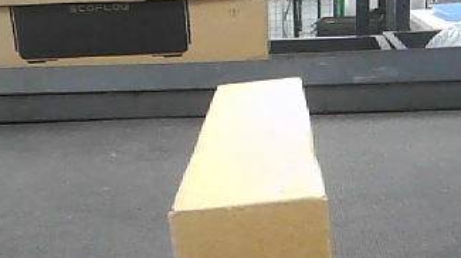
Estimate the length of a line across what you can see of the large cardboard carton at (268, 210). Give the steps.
Physical size ≈ 4.0 cm
Edges: (171, 220), (326, 205)
Size in pixels = √((326 - 171)² + (220 - 205)²) = 156 px
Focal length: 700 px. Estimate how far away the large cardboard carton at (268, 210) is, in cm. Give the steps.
Depth = focal length × physical size / size in pixels = 700 × 4.0 / 156 = 17.9 cm
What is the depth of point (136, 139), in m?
0.905
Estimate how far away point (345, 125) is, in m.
0.921
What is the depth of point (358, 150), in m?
0.815
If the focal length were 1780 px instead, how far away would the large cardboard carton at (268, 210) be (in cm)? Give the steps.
Depth = focal length × physical size / size in pixels = 1780 × 4.0 / 156 = 45.6 cm
